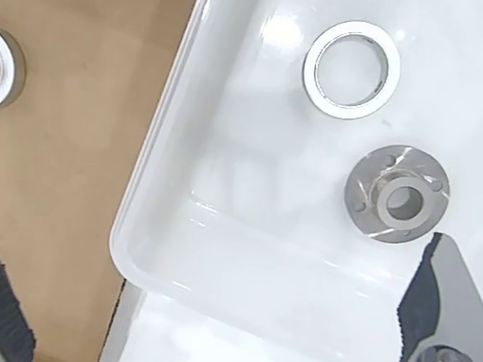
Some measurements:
Q1. Would the flanged bushing go between two walls 4 centimetres apart? Write 1 for yes and 0 for no.
A1. 0

Q2. The flanged bushing is how far from the camera? (Unit: centimeters) Roughly is fine.
A2. 24

